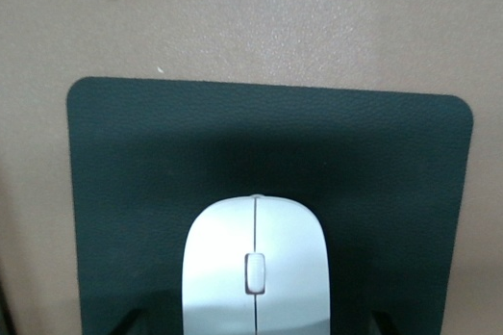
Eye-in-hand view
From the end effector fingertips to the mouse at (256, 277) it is 1.2 in.
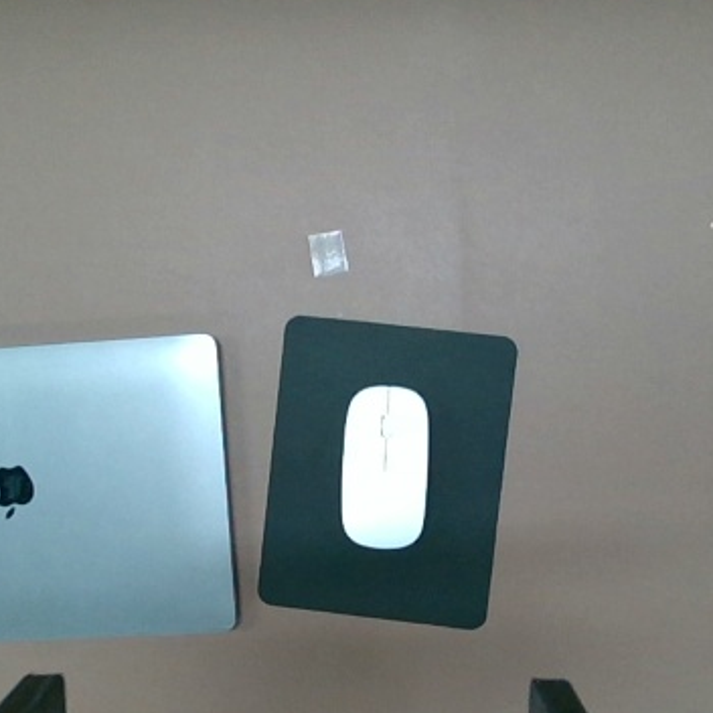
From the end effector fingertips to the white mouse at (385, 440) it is 14.9 in.
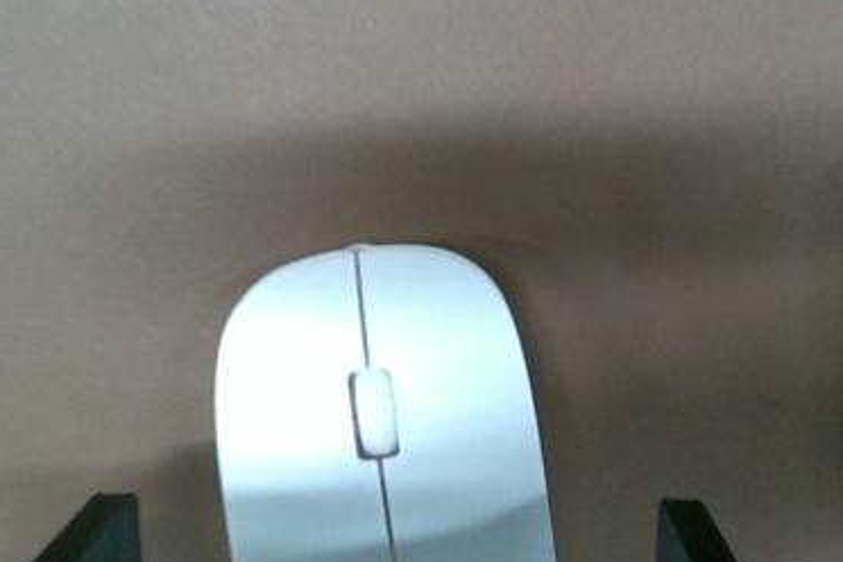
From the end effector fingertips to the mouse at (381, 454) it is 0.6 in.
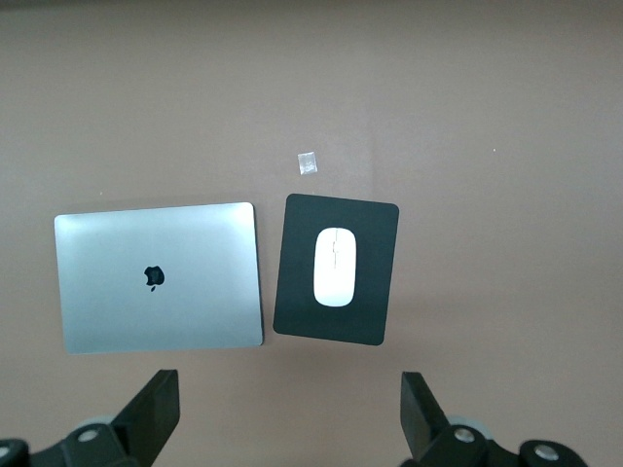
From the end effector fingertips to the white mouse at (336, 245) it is 14.8 in.
